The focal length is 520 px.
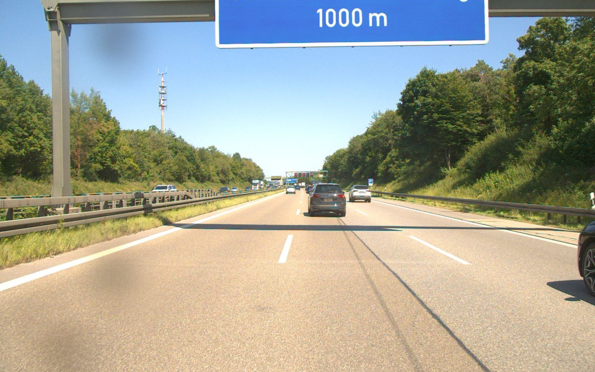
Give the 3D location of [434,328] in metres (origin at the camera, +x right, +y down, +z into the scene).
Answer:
(1.48, 1.47, 5.65)

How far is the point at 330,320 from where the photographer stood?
5994 millimetres

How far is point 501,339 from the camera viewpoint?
5283 millimetres

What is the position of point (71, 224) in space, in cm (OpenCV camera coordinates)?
(-566, 92, 1325)

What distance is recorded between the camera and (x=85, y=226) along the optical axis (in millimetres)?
14785

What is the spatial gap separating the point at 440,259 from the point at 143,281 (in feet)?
19.9

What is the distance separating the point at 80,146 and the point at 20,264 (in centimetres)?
7237

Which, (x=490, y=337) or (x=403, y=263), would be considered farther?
(x=403, y=263)

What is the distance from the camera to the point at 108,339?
5227mm

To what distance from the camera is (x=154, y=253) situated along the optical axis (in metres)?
11.7

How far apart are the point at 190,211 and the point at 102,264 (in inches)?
556

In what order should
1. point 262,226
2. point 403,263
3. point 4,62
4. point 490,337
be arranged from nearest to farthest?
point 490,337
point 403,263
point 262,226
point 4,62

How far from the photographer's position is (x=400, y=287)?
790 cm

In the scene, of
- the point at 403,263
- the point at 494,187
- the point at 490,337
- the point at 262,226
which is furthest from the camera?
the point at 494,187

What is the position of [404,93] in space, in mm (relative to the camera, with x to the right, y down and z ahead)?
(15020, -12350, 73011)

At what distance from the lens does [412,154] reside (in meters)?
69.9

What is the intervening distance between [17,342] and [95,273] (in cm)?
387

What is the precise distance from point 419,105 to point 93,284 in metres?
64.4

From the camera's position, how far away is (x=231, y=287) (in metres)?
7.98

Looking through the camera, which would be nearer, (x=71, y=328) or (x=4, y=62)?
(x=71, y=328)

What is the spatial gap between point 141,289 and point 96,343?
8.22 ft

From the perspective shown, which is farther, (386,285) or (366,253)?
(366,253)

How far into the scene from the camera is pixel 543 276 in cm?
896
